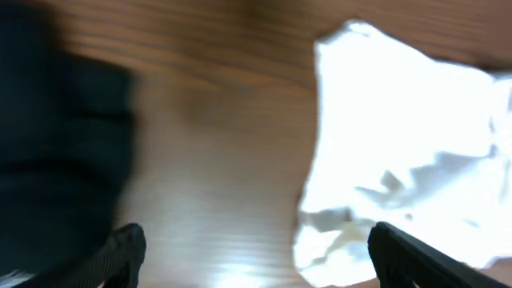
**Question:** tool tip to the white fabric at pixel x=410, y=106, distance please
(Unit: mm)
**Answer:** 237

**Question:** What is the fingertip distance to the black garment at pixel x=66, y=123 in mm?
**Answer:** 171

